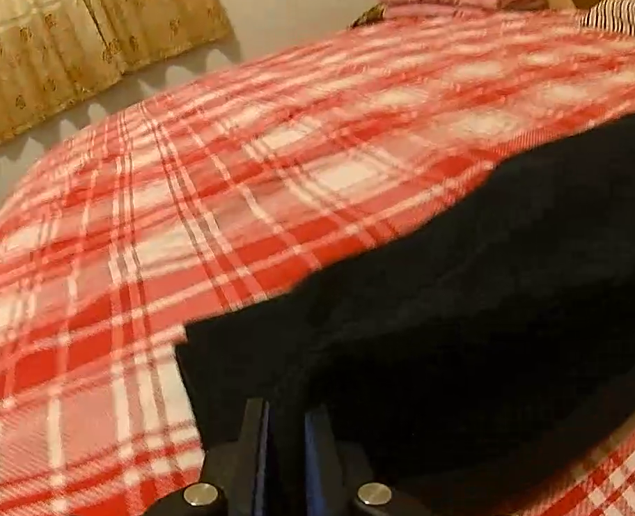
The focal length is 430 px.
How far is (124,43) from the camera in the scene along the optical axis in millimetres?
1830

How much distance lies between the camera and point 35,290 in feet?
0.975

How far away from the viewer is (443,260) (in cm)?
20.5

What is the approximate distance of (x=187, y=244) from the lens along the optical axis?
0.315 meters

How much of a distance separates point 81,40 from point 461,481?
229.9 centimetres

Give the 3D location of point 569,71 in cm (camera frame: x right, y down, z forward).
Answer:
(38.0, -28.6, 51.8)

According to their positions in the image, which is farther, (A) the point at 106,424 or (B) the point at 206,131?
(B) the point at 206,131

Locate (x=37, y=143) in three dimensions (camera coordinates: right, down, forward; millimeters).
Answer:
(-1477, -659, 1885)

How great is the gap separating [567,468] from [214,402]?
145mm

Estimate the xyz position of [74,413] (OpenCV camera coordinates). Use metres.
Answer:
(-0.118, 0.074, 0.175)

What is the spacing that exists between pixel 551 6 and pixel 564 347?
1736mm

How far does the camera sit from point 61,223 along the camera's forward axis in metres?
0.422

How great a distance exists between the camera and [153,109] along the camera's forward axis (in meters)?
1.050

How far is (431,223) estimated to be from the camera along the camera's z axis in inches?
9.43

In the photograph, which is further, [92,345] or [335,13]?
[335,13]

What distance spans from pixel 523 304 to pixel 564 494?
0.077 meters

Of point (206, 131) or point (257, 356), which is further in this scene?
point (206, 131)

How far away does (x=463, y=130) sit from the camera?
387 mm

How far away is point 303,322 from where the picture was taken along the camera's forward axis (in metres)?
0.181

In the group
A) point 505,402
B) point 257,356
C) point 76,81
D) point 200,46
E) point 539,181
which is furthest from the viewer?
point 200,46

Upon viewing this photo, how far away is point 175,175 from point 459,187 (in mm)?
328

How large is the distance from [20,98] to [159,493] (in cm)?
231.5

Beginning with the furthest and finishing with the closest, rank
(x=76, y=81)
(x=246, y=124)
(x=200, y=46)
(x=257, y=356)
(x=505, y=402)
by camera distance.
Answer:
(x=200, y=46) > (x=76, y=81) > (x=246, y=124) > (x=257, y=356) > (x=505, y=402)
